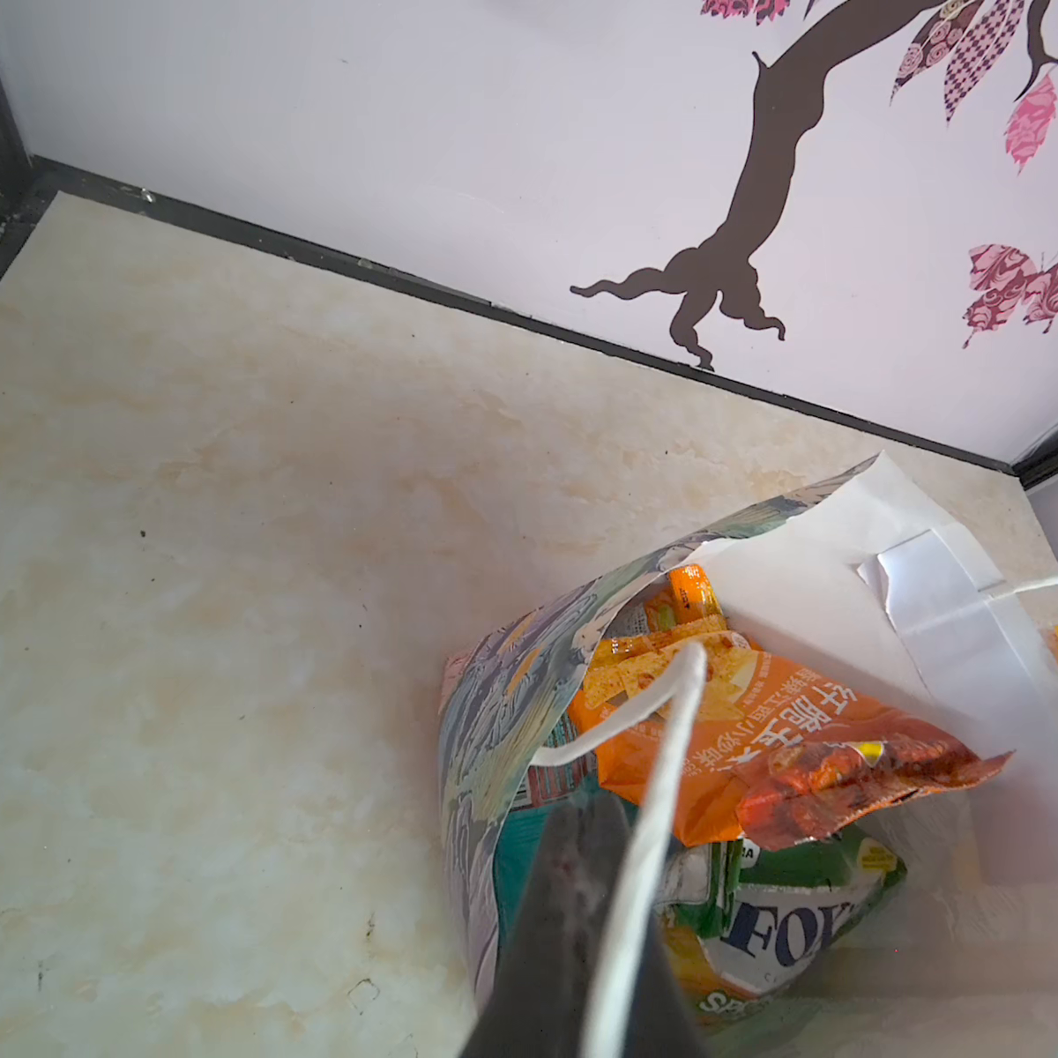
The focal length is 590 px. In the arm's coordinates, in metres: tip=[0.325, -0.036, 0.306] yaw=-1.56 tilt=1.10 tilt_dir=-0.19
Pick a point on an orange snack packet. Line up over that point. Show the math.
Orange snack packet: pixel (807, 755)
Spot straight below the gripper: (374, 907)
Gap right in the image ≈ 0.109 m
Gap up in the image ≈ 0.034 m
Image right, in the arm's axes = (cos(yaw), sin(yaw)) = (cos(-1.56), sin(-1.56)) = (0.011, -1.000)
Image up, in the arm's axes = (-sin(yaw), cos(yaw)) = (1.000, 0.011)
Move = gap right × image right + gap up × image up = 0.109 × (0.011, -1.000) + 0.034 × (1.000, 0.011) = (0.035, -0.109) m
Target = tip + move = (0.325, -0.036) + (0.035, -0.109) = (0.360, -0.145) m
Distance to move = √(0.035² + (-0.109)²) = 0.114 m
Already lined up (within 0.02 m)? 0.114 ≥ 0.02, so no
